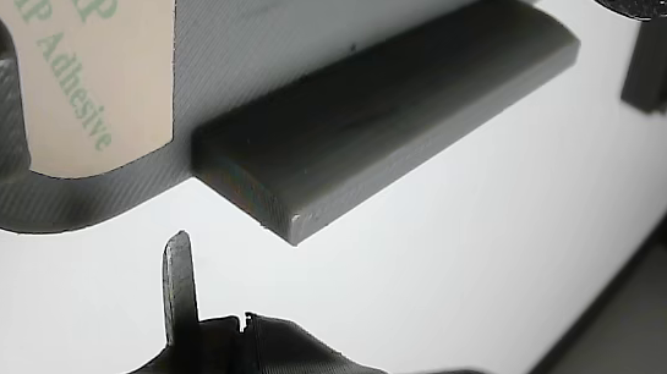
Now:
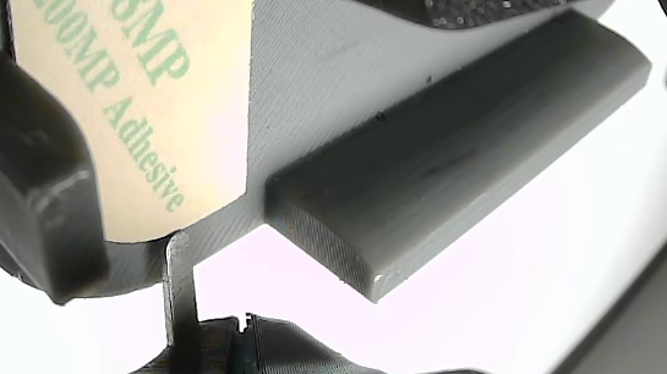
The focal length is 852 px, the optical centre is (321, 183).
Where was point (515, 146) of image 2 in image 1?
[436, 107]
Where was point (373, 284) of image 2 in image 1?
[291, 224]
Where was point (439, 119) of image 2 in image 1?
[362, 82]
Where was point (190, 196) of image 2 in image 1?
[117, 136]
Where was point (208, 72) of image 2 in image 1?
[135, 16]
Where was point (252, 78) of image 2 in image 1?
[178, 27]
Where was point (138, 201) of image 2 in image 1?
[69, 136]
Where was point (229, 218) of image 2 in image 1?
[157, 165]
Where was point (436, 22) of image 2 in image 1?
out of view
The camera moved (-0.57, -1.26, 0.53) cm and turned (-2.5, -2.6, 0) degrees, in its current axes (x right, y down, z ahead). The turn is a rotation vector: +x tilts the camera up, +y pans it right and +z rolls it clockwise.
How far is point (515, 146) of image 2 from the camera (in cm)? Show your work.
Same point in image 1: (436, 107)
Lens distortion: small
Without the rotation = (436, 107) rotated by (2.5, 2.6, 0) degrees = (476, 69)
Disparity in y = 69 - 146 = -77 px
Pixels from centre = 69 - 183 = -114 px
Depth = (focal length * move down - pixels from centre * move ahead) / disparity = (852 * (-1.26) - (-114) * 0.53) / (-77) = (-1073.52 - (-60.42)) / (-77) = -1013.1 / (-77) = 13.2 cm
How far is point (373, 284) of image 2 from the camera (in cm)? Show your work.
Same point in image 1: (291, 224)
Lens distortion: small
Without the rotation = (291, 224) rotated by (2.5, 2.6, 0) degrees = (330, 187)
Disparity in y = 187 - 284 = -97 px
Pixels from centre = 187 - 183 = 4 px
Depth = (focal length * move down - pixels from centre * move ahead) / disparity = (852 * (-1.26) - 4 * 0.53) / (-97) = (-1073.52 - 2.12) / (-97) = -1075.64 / (-97) = 11.1 cm
